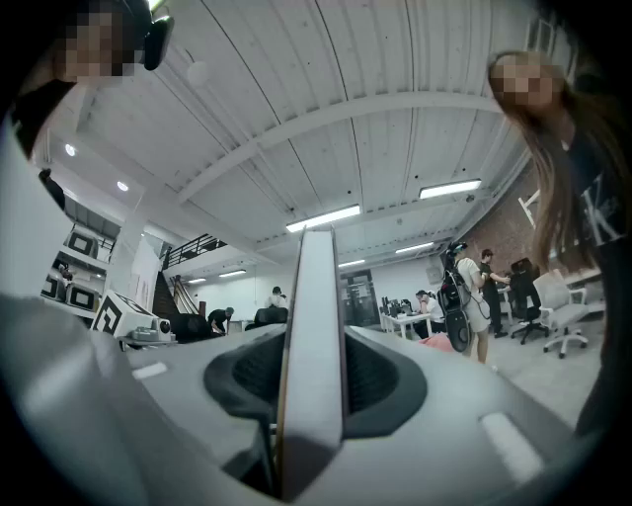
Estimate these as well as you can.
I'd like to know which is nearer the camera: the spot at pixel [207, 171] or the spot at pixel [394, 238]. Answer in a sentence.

Between the spot at pixel [207, 171] and the spot at pixel [394, 238], the one that comes first in depth is the spot at pixel [207, 171].

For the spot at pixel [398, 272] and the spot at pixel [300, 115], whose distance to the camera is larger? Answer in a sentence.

Between the spot at pixel [398, 272] and the spot at pixel [300, 115], the more distant from the lens is the spot at pixel [398, 272].

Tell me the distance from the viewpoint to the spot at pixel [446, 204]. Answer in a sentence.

Looking through the camera, the spot at pixel [446, 204] is about 2.46 m away.

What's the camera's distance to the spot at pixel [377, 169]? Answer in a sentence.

Judging by eye, the spot at pixel [377, 169] is 1.97 m from the camera.

